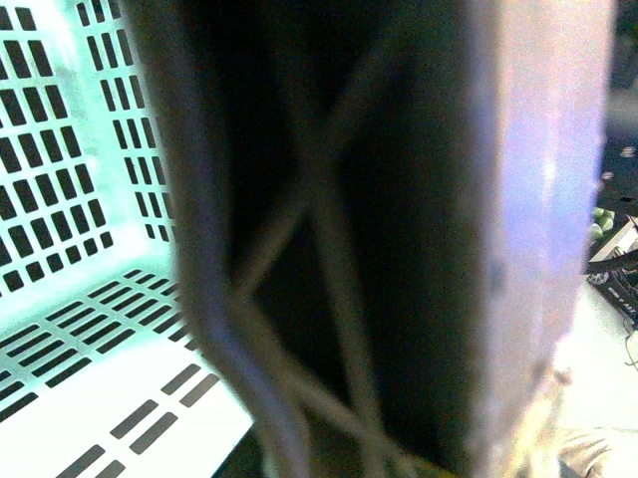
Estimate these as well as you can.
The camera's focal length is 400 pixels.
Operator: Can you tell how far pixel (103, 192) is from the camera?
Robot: Looks like 30.2 centimetres.
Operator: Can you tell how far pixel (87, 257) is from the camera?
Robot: Looks like 29.8 centimetres.
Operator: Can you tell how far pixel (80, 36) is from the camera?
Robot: Looks like 25.7 centimetres.
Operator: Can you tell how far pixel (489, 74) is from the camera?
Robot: Looks like 7.5 centimetres.
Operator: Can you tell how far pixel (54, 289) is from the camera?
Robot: Looks like 27.6 centimetres.
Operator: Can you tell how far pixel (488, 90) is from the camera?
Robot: Looks like 7.6 centimetres.
